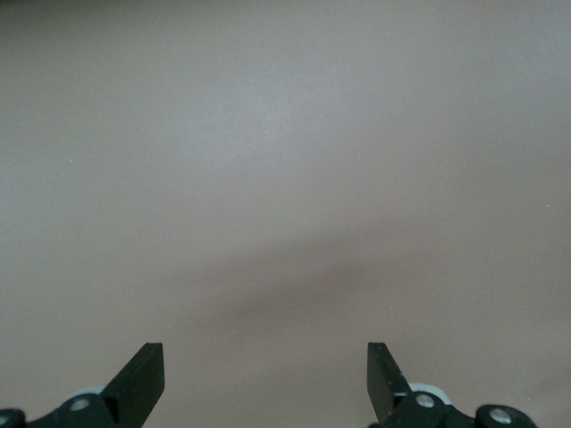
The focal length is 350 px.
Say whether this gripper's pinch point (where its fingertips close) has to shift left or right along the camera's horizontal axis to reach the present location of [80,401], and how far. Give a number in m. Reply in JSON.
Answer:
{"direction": "left", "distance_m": 0.053}

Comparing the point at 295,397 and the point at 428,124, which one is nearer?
the point at 428,124

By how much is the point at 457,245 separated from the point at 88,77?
2.285ft

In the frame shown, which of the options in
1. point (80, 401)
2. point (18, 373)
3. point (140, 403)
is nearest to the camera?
point (80, 401)

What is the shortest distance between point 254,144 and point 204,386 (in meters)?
0.456

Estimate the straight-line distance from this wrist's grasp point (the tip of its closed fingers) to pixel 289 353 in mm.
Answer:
517

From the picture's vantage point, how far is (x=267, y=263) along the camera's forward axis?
61.8 centimetres

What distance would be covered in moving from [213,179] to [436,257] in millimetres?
423

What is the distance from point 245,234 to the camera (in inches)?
23.99

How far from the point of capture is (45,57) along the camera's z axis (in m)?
0.553

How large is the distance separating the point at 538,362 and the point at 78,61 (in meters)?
0.990

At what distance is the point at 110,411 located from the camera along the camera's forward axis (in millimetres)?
110

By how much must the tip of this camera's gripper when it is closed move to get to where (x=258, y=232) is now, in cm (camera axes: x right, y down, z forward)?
(-4.2, -3.7, 44.5)

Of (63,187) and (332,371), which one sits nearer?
(63,187)

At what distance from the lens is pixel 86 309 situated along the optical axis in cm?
61.7

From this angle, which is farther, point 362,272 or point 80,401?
point 362,272

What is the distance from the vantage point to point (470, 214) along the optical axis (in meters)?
0.619

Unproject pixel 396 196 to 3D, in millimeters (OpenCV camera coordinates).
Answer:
(191, -38, 610)

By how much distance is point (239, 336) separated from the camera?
2.085 feet

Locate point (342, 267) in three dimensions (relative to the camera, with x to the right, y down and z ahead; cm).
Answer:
(9.7, 9.0, 62.5)

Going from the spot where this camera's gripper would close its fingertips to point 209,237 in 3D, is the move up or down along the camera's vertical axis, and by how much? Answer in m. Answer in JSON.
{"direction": "up", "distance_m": 0.028}

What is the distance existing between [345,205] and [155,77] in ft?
1.260

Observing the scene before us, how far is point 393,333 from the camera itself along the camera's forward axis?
646 mm

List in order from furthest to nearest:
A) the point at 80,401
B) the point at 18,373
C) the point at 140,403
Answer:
1. the point at 18,373
2. the point at 140,403
3. the point at 80,401

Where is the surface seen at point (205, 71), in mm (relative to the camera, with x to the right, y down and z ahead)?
(-136, -241, 566)

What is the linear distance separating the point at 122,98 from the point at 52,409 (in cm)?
58.3

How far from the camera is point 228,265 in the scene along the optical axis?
2.020 ft
